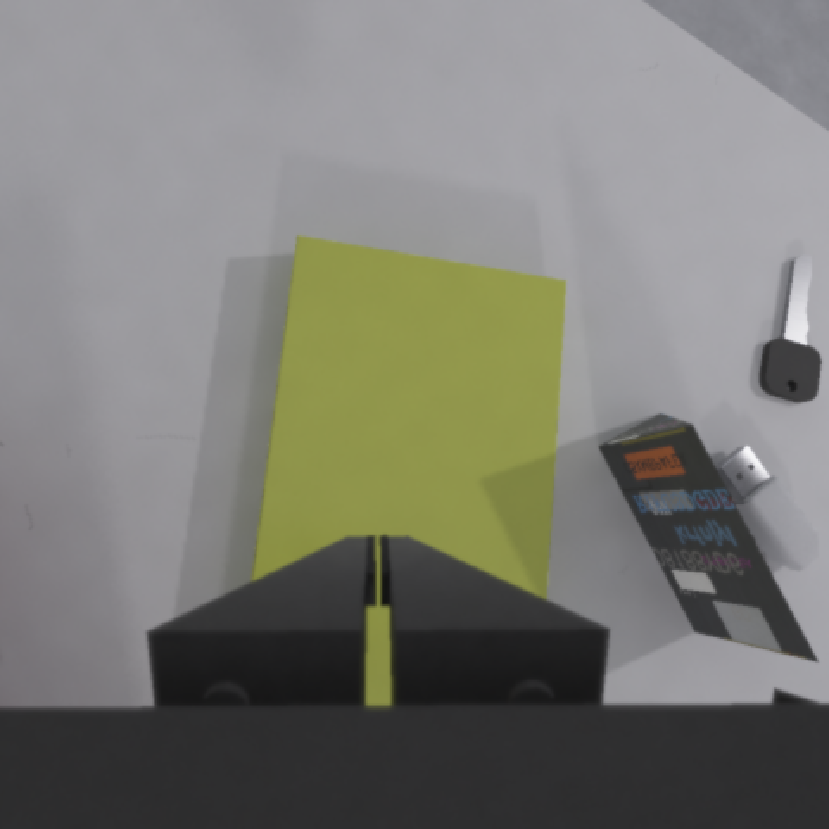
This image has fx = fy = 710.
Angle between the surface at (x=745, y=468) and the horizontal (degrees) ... 0
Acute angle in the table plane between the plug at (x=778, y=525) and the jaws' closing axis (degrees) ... 55
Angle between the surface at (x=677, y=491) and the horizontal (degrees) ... 90
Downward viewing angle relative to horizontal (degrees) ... 75
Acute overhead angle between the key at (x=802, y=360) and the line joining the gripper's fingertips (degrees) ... 76
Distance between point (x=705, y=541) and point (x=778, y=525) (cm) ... 4
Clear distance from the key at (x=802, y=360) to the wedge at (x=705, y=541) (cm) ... 4
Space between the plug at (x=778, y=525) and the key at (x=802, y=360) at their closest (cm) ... 2
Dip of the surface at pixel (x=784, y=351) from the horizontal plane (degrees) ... 0
